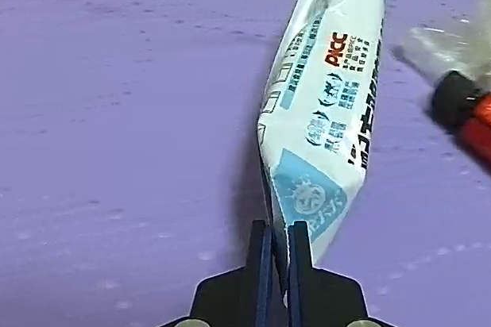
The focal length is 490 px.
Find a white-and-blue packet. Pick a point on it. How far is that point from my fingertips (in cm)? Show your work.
Where the fingertips would meet: pixel (281, 244), depth ≈ 13.1 cm
White-and-blue packet: pixel (326, 97), depth ≈ 14.7 cm
Ahead = object depth - fingertip depth = 14.7 - 13.1 = 1.6 cm
Right of the fingertips ≈ 1.3 cm
Down from the fingertips ≈ -4.1 cm
Distance = √(ahead² + right² + down²) = √(1.6² + 1.3² + (-4.1)²) = 4.6 cm
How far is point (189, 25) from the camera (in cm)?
22.6
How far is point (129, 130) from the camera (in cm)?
17.8
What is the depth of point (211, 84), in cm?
20.0
